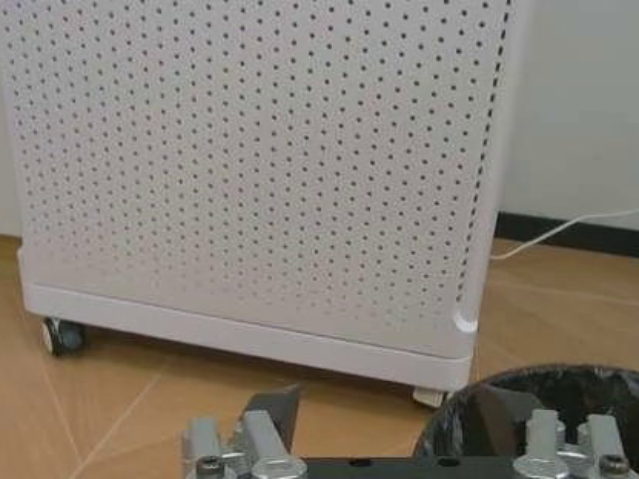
Give me the direct distance from the spot at pixel <496, 237> to the spot at pixel <635, 430>. Measure in cm.
=> around 94.3 centimetres
How far does the spot at pixel <46, 65> lie from the point of view of this shot in cm?
=> around 64.8 centimetres
Report the depth value at the spot at pixel <395, 126>. Measure in cm.
=> around 57.9 centimetres
